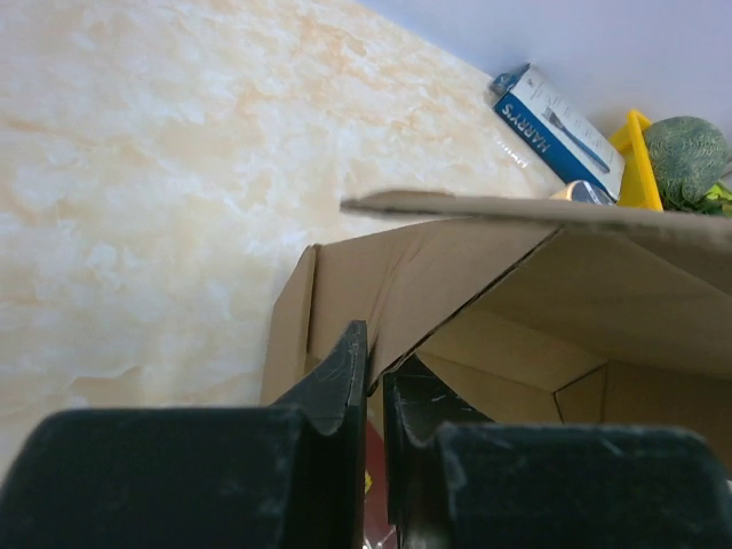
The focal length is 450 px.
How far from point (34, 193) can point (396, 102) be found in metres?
0.328

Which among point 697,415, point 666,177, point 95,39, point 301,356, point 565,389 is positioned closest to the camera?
point 301,356

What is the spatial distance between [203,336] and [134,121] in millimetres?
155

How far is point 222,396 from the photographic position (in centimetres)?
24.9

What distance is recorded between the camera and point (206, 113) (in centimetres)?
32.7

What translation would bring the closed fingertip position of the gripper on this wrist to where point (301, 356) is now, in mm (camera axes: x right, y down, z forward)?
(-34, 19, 61)

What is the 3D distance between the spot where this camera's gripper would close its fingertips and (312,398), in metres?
0.066

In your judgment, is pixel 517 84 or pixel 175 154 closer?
pixel 175 154

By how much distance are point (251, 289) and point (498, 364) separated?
19.0 centimetres

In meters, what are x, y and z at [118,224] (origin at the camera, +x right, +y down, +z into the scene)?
(-0.149, -0.030, 0.260)

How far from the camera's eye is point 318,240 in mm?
330

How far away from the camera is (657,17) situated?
21.34 inches

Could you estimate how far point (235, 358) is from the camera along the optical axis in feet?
0.858

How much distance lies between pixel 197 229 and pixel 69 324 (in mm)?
91

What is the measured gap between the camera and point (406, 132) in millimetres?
443

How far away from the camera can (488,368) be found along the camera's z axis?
13.42 inches

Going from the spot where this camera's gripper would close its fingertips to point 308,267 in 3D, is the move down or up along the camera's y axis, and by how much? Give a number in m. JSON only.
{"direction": "up", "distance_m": 0.024}

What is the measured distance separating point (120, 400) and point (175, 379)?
28mm

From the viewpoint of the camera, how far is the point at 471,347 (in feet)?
1.064

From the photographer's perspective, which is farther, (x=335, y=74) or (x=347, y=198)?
(x=335, y=74)

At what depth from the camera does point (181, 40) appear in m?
0.346

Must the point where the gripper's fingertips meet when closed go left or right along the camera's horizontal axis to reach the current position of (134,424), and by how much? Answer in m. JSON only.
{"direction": "left", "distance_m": 0.019}

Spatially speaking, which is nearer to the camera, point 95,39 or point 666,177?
point 95,39

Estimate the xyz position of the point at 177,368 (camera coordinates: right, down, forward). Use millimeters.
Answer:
(-106, 51, 243)

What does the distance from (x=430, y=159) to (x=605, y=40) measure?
331mm

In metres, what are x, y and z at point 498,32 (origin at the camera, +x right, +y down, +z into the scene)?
(0.158, -0.304, 0.556)

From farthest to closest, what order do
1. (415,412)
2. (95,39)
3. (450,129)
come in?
1. (450,129)
2. (95,39)
3. (415,412)
